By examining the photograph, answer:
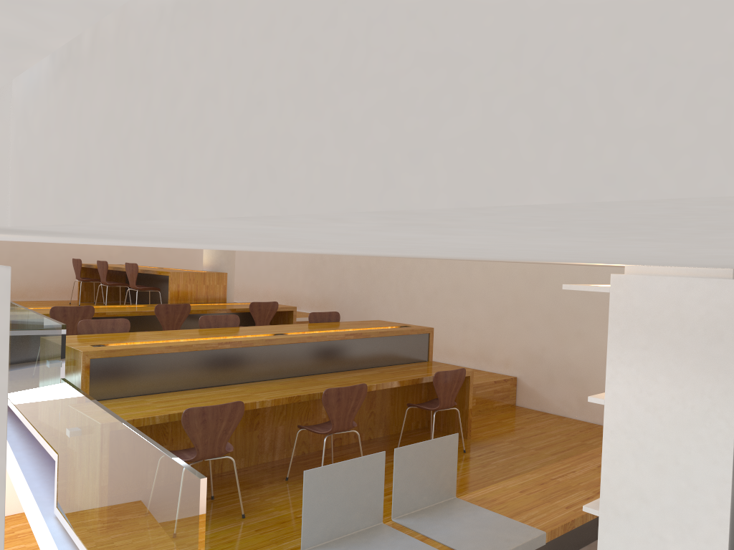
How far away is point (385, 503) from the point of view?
402cm

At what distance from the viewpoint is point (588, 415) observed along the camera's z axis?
6.33m

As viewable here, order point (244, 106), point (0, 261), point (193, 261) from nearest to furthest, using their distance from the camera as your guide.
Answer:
point (244, 106), point (0, 261), point (193, 261)

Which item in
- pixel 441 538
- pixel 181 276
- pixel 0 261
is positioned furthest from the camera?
pixel 0 261

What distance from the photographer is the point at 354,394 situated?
13.9ft

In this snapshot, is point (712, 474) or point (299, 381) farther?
point (299, 381)

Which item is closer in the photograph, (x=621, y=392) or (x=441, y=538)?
(x=621, y=392)

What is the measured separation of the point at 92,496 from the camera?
3.18 meters

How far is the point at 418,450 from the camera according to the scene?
303cm

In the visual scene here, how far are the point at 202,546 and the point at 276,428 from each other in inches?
101

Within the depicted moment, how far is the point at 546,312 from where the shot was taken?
21.9 feet

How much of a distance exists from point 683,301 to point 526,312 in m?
5.26

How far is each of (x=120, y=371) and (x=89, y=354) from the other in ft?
0.75

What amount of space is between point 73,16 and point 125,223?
3.7 inches

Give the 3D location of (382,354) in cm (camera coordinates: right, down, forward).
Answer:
(13, 69, 555)

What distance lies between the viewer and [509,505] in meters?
3.16

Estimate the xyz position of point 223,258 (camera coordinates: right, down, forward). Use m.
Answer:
(-1.92, -0.22, 8.48)

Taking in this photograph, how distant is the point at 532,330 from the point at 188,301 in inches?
159

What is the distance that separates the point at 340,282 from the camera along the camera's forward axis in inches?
360

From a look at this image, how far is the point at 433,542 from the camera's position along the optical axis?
2720mm

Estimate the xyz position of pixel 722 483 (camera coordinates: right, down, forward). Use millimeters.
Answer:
(905, 531, 1620)

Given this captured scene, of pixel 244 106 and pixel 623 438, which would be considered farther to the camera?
pixel 623 438

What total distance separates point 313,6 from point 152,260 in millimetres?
11599
